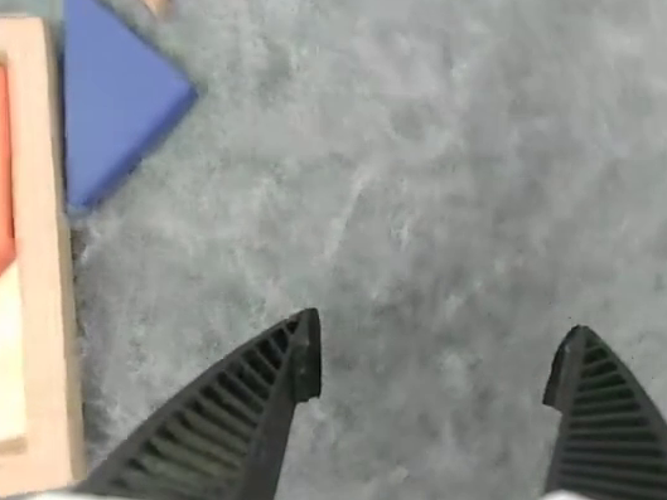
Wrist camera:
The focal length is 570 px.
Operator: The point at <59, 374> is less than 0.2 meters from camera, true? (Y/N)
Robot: Y
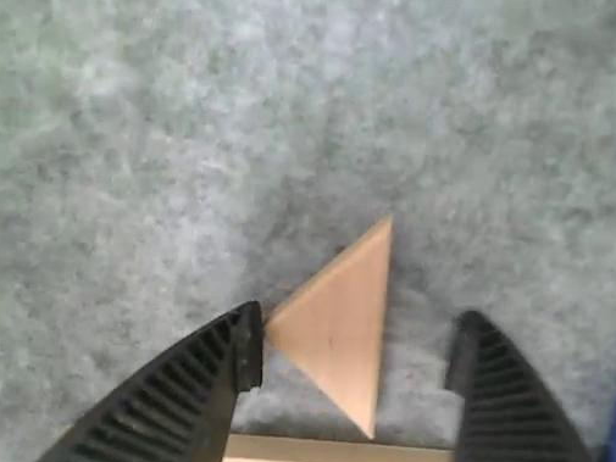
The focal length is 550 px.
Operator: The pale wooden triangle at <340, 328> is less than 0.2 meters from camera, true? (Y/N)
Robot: Y
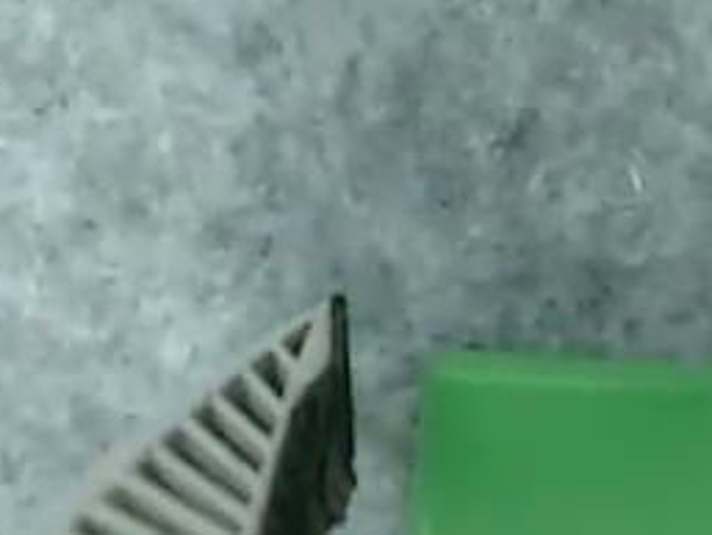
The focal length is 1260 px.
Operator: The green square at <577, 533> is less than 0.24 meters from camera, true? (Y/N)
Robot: Y
